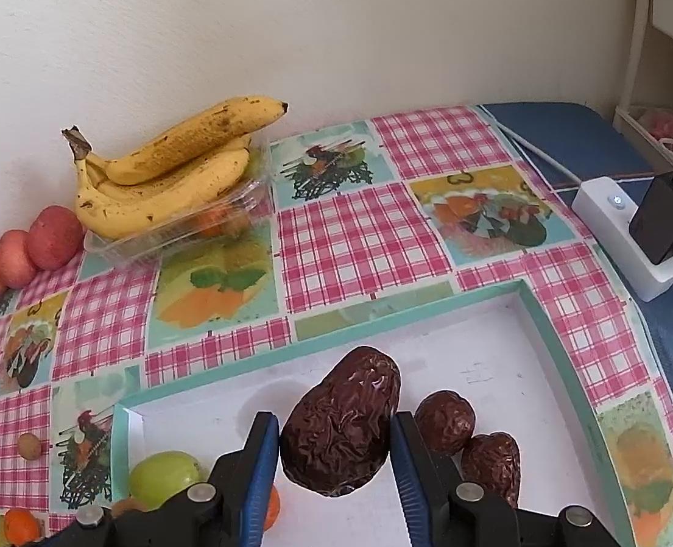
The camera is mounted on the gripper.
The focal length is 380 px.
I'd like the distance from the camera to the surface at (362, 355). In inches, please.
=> About 5 inches.
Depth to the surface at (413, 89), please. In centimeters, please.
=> About 40 centimeters.
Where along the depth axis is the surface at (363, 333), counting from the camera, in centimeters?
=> About 22 centimeters.
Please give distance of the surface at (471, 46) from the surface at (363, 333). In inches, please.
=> About 14 inches.
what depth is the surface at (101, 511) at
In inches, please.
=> About 2 inches.
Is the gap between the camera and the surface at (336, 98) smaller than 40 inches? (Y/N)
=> Y.
